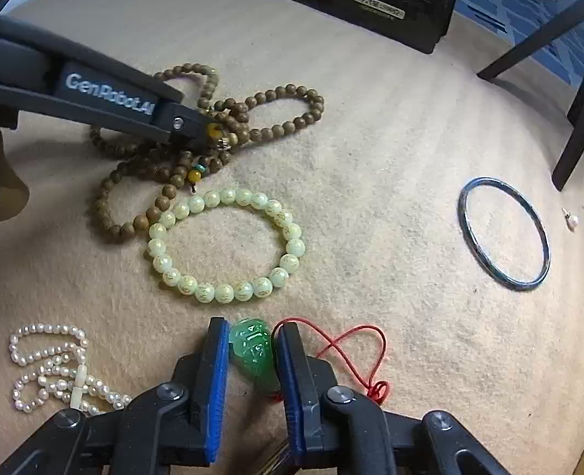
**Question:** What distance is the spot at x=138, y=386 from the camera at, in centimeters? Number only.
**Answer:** 10.9

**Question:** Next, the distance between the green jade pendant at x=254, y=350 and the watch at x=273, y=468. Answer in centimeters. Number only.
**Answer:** 4.5

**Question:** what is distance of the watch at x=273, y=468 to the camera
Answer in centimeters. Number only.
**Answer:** 8.6

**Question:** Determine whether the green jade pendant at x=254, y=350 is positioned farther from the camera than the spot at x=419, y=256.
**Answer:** no

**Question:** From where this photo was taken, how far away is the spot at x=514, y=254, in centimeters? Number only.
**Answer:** 15.7

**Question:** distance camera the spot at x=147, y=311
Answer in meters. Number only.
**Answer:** 0.123

